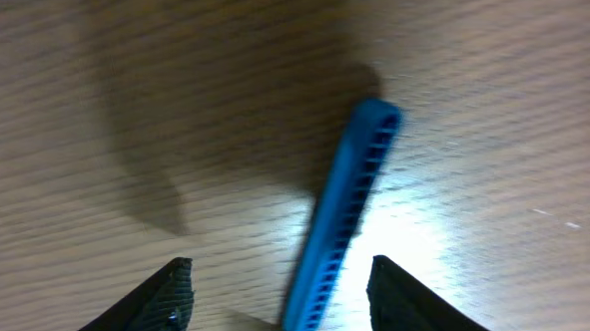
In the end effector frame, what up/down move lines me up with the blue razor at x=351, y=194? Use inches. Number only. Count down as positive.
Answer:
-1.0
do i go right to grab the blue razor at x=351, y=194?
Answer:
yes
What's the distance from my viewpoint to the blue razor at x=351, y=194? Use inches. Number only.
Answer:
3.4
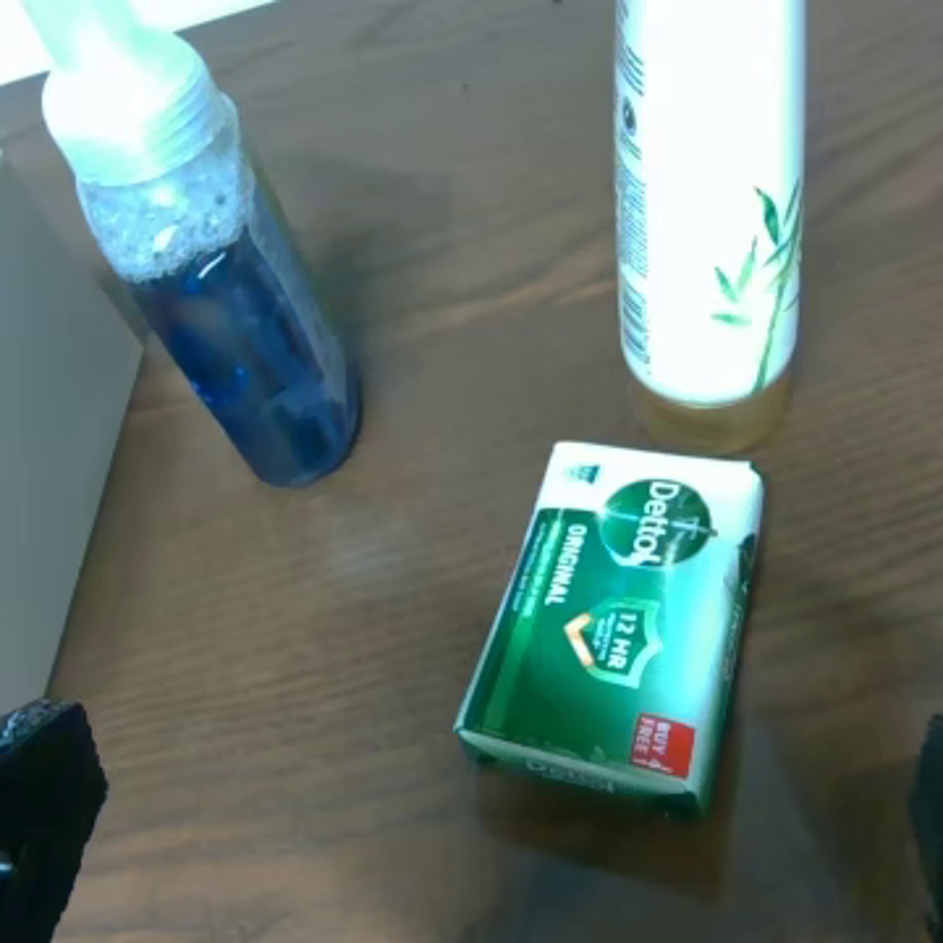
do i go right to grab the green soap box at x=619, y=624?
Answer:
yes
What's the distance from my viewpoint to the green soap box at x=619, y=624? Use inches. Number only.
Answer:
7.8
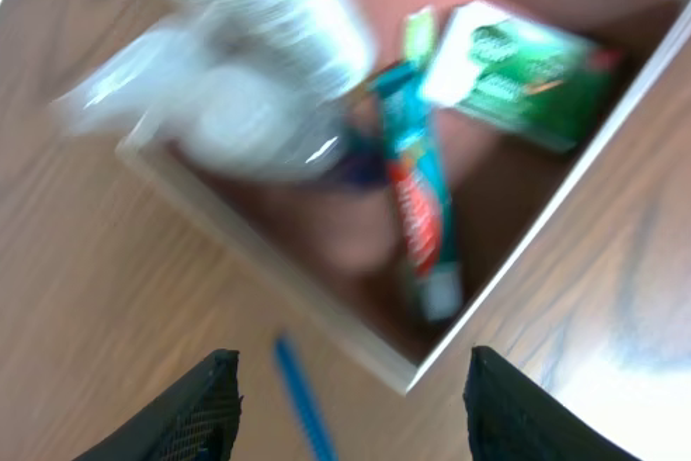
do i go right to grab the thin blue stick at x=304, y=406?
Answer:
no
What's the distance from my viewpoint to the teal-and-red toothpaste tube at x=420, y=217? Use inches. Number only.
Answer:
10.2
